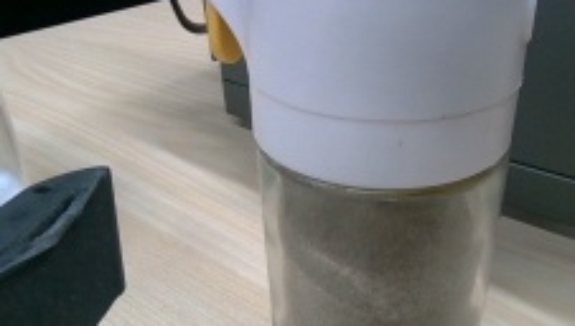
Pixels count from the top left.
Tell me the distance between the camera and the spot at 571,110. A rough figure will do. Tell me briefly.
Looks like 7 inches.

Tell me the distance between the camera and the spot at 281,92. A rough figure will do. Tell me briefly.
Looks like 4 inches.

Tell me the distance between the camera and the spot at 382,192. A rough figure will do. Tell me briefly.
Looks like 4 inches.

Tell me the distance between the camera and the spot at 148,306. A rough figure will do. Tell me briefly.
Looks like 8 inches.

Tell me the distance between the camera and the spot at 382,217. A rough figure will do. Tell me briefly.
Looks like 4 inches.

Tell me the distance between the camera and the spot at 222,123. A rough figure will do. Tell me briefly.
Looks like 13 inches.

